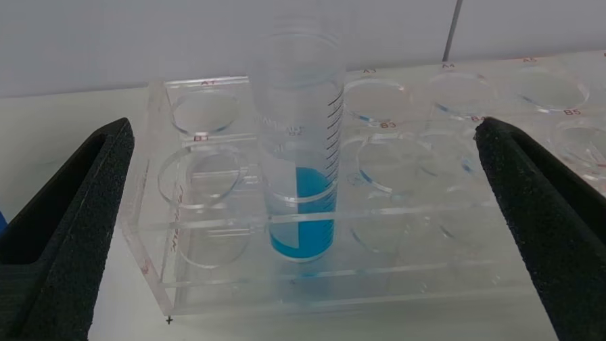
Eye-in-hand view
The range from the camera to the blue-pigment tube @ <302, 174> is 14.7 cm.
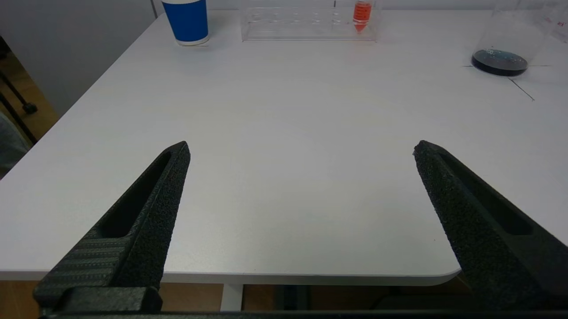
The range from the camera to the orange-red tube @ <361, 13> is 49.7 cm.
